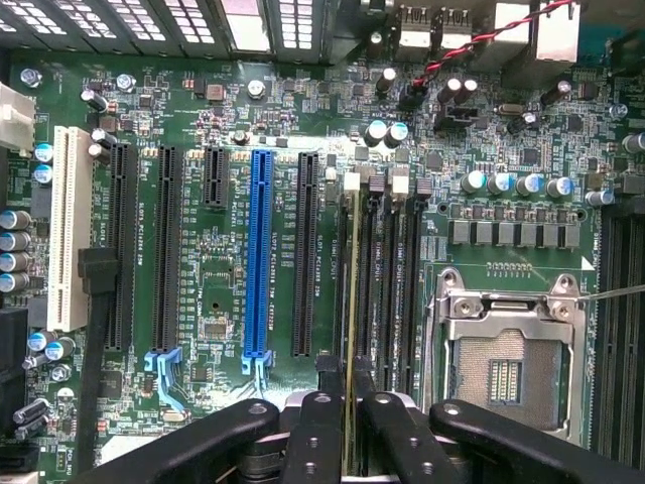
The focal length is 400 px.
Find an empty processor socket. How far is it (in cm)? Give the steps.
Location: (508, 368)
Edges: (436, 345), (585, 360)
Size in the image = sqrt((585 - 436)**2 + (360 - 345)**2) = 150 px
Physical size ~ 7.3 cm
Depth = focal length * physical size / size in the image = 400 * 7.3 / 150 = 19.5 cm
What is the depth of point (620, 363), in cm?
18.7
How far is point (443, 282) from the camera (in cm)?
18.4
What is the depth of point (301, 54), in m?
0.17
